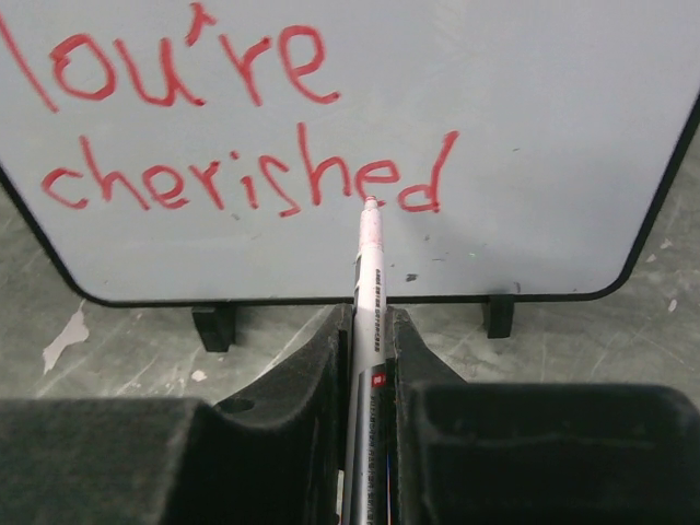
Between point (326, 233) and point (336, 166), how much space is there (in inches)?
1.47

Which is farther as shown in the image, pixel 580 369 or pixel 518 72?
pixel 580 369

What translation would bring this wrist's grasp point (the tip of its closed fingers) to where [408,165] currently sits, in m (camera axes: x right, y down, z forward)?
(0.018, -0.061, 0.059)

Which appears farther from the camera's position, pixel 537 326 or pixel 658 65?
pixel 537 326

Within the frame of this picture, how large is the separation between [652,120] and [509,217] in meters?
0.071

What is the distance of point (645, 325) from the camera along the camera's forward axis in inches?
10.81

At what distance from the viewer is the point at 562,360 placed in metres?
0.273

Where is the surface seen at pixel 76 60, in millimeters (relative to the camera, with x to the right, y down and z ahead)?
(-105, -78, 191)

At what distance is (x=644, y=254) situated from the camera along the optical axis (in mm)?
284

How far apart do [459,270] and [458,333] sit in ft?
0.177

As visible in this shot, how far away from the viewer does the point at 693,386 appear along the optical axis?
26.5cm

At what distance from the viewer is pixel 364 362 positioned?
12.4 centimetres

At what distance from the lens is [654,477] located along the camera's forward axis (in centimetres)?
3.0

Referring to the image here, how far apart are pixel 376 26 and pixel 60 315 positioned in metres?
0.251

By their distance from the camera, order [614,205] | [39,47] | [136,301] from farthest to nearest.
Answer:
[136,301], [614,205], [39,47]

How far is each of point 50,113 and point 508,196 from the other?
0.199 meters

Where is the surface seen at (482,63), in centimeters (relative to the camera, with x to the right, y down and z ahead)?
(5.1, -7.6, 17.7)

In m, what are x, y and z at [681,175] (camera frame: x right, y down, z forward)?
(0.221, -0.058, 0.294)

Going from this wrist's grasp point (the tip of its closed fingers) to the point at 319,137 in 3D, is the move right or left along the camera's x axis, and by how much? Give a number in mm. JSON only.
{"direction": "left", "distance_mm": 20}

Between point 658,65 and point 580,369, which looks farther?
point 580,369

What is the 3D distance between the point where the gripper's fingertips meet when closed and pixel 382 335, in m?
0.017

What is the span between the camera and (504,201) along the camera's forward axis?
0.215 metres

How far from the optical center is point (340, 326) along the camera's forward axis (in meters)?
0.128

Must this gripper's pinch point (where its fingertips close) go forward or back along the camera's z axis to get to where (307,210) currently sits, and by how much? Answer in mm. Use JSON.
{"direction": "forward", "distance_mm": 78}

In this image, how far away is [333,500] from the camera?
0.305ft

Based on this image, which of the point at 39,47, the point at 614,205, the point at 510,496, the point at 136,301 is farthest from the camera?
the point at 136,301

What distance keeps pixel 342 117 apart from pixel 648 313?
22.2 cm
